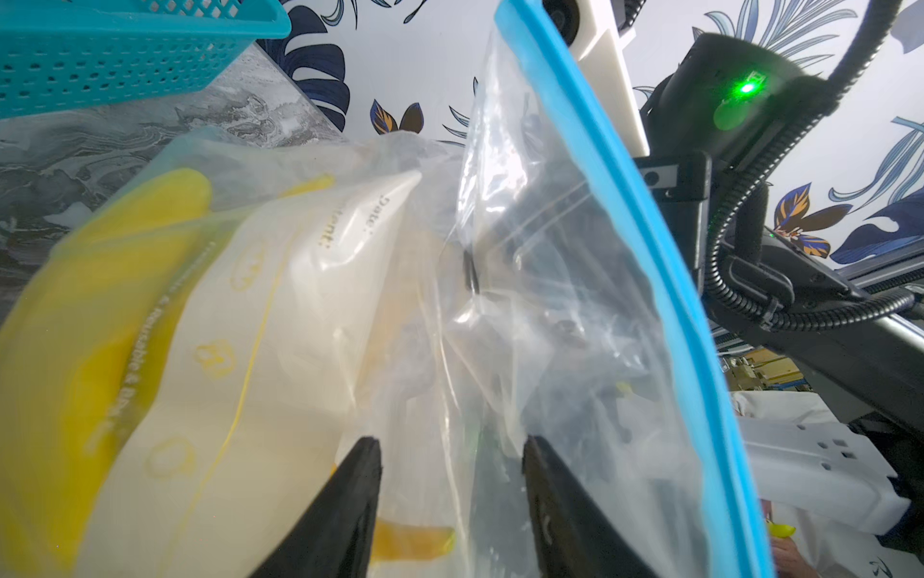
In the plane normal to the approach direction, the tool must move to align with the teal basket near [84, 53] by 22.0 cm left and 11.1 cm up.
The approach depth from the fingertips to the teal basket is about 16.4 cm.
